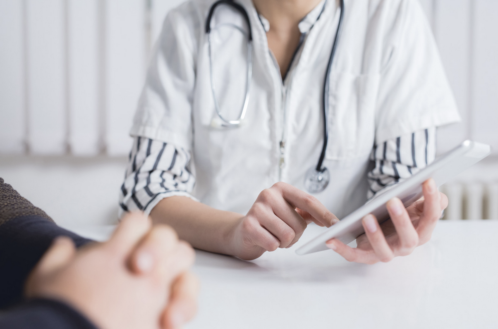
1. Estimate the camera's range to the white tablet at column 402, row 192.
52.0 cm
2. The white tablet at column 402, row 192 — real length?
23.0 cm
